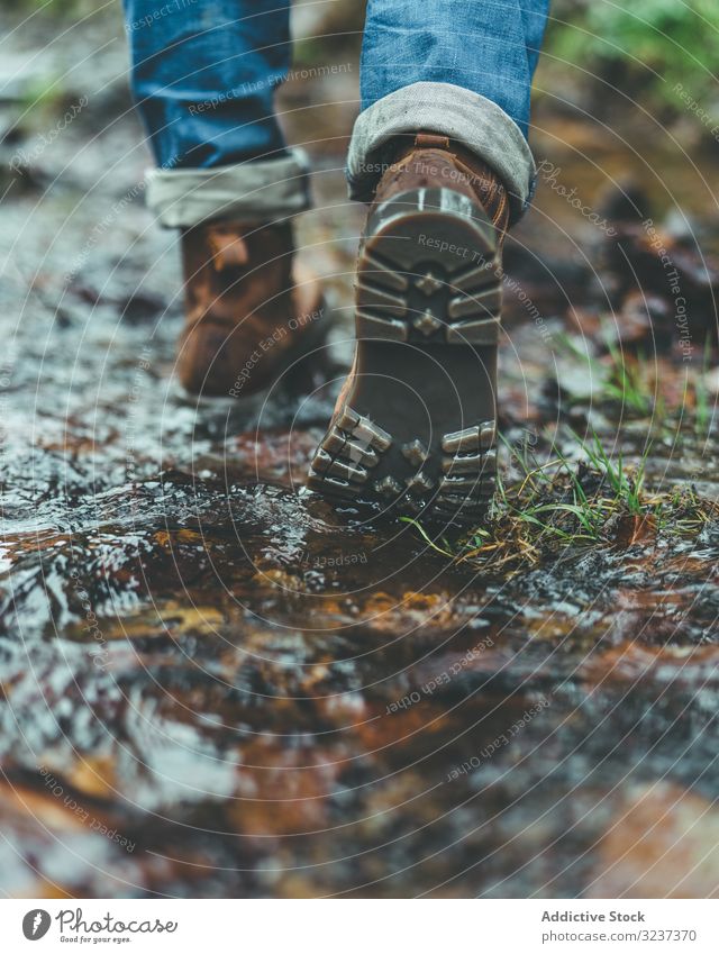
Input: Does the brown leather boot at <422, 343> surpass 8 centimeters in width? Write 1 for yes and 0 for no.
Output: 1
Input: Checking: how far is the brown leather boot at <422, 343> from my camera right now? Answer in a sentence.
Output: In this image, the depth of the brown leather boot at <422, 343> is roughly 95 centimeters.
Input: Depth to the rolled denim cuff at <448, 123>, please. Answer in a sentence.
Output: Along the camera's viewing axis, the rolled denim cuff at <448, 123> is 96 centimeters out.
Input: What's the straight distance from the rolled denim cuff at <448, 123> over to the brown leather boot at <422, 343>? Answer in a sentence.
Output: As the crow flies, the rolled denim cuff at <448, 123> to the brown leather boot at <422, 343> is 17 centimeters.
